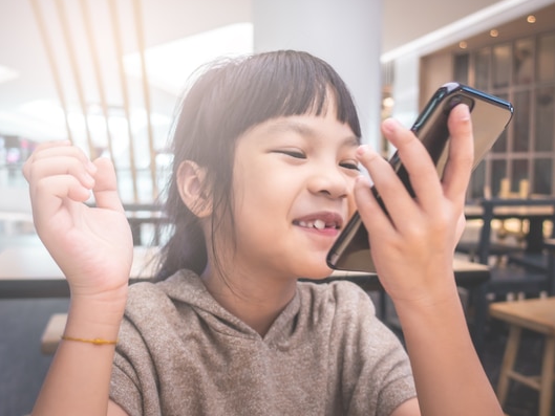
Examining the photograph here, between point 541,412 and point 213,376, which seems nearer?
point 213,376

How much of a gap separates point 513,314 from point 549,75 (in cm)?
598

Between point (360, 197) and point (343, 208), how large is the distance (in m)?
0.17

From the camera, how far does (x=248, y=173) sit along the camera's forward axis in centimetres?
63

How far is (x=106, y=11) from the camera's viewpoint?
16.9 ft

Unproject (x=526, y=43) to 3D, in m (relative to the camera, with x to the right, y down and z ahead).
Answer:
(3.58, -2.38, 7.07)

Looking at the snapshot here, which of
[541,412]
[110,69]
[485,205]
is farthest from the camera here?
[110,69]

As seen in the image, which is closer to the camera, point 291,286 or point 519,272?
point 291,286

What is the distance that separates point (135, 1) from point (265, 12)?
0.62 meters

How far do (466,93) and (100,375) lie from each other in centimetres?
44

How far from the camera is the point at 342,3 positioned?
203 centimetres

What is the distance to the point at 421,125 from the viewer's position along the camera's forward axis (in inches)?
16.5

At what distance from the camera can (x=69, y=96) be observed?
12.3 m

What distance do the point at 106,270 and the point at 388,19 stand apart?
578cm

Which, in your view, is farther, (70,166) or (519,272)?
(519,272)

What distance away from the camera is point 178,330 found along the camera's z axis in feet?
2.19

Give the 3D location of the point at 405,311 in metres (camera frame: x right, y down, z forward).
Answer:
(0.12, 0.10, 0.47)

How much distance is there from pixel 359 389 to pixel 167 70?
34.6 feet

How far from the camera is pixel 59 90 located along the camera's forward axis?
8.24ft

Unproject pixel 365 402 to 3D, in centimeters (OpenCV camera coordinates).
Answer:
(13, 28, 71)

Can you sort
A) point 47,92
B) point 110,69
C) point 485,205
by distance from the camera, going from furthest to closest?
point 47,92 → point 110,69 → point 485,205

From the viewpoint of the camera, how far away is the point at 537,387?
6.63ft

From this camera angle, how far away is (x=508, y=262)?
11.6 ft
